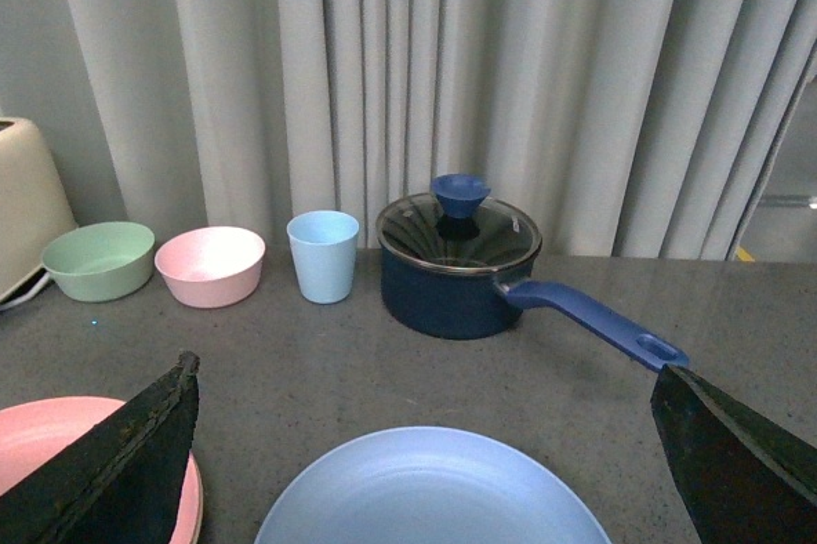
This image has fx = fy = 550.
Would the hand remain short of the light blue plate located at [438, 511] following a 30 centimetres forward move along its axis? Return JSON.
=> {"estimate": false}
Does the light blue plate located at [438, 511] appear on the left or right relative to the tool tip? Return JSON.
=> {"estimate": "right"}
